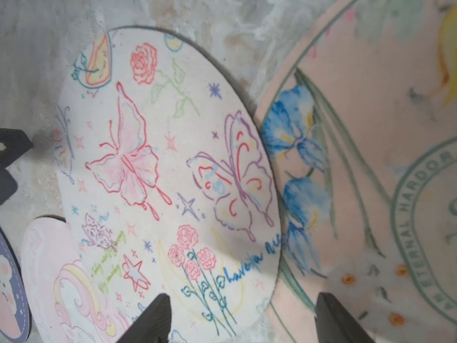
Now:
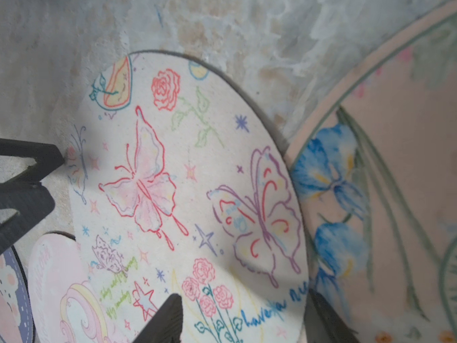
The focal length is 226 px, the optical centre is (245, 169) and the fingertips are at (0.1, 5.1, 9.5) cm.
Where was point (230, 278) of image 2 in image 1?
[212, 239]
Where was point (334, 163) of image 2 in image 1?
[295, 122]
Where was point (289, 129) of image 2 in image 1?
[254, 91]
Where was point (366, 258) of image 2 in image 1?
[329, 207]
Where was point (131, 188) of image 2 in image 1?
[116, 163]
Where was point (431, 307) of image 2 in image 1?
[386, 244]
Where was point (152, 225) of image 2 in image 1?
[138, 198]
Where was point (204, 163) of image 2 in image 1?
[182, 132]
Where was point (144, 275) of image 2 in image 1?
[133, 247]
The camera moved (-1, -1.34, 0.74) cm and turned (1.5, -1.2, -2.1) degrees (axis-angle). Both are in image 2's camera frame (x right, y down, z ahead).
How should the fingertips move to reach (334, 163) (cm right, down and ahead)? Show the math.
Same point in image 1: (295, 122)
Lens distortion: small, but non-square pixels can throw off triangulation
Estimated depth ≈ 8.7 cm
Right of the camera = (x − centre x) × depth ÷ focal length = (334 − 245) × 8.7 ÷ 226 = 3.4 cm
Down from the camera = (y − centre y) × depth ÷ focal length = (163 − 169) × 8.7 ÷ 226 = -0.2 cm
Offset = (right, down, depth) − fingertips = (3.4, -0.2, 8.7) − (0.1, 5.1, 9.5) = (3.3, -5.3, -0.8) cm
Between the fingers? no
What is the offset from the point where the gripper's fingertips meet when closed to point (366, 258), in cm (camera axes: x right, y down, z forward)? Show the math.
Same point in image 1: (329, 207)
Lens distortion: small, but non-square pixels can throw off triangulation
Estimated depth ≈ 8.6 cm
Right of the camera ≈ 4.6 cm
Down from the camera ≈ 3.1 cm
Offset = (right, down, depth) − fingertips = (4.6, 3.1, 8.6) − (0.1, 5.1, 9.5) = (4.5, -2.0, -0.9) cm
Between the fingers? no
